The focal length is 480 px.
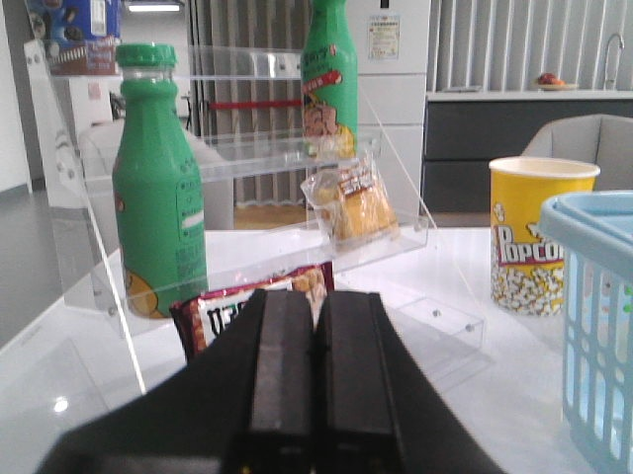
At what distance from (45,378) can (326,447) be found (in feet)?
1.662

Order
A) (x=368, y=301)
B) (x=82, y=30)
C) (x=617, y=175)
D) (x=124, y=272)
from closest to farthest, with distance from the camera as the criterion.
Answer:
1. (x=368, y=301)
2. (x=124, y=272)
3. (x=82, y=30)
4. (x=617, y=175)

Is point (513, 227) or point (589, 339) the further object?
point (513, 227)

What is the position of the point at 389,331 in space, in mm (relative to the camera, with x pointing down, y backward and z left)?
(23, -97, -14)

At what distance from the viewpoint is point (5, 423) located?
0.415 meters

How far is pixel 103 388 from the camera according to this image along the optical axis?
464 mm

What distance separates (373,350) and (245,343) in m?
0.024

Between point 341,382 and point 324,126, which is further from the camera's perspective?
point 324,126

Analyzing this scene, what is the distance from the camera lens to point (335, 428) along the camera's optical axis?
7.0 centimetres

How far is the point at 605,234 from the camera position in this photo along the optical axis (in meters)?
0.298

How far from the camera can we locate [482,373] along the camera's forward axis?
0.481 metres

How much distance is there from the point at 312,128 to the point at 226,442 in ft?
1.650

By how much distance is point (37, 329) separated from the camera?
57.3 centimetres

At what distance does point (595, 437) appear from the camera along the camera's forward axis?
35.7cm

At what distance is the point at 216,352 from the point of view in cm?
8.6

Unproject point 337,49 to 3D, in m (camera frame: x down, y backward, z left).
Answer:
(-0.178, -0.524, -0.022)

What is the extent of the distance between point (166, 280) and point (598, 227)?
0.305m

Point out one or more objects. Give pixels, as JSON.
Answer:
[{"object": "clear plastic bag", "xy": [355, 209]}]
